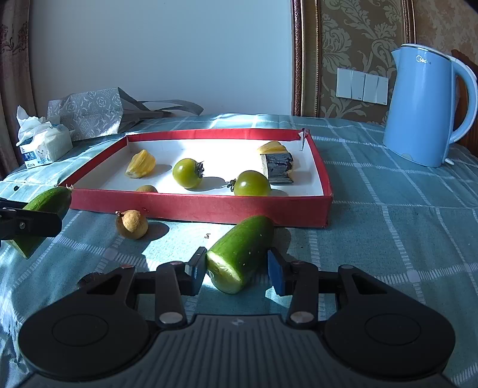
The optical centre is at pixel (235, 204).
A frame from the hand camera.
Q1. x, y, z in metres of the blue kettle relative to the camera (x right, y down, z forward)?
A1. 0.340, -0.119, 0.295

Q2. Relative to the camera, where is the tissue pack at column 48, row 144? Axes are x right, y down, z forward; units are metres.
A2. -0.431, -0.123, 0.365

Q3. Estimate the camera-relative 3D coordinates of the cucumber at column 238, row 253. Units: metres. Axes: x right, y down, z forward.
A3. 0.001, 0.035, 0.140

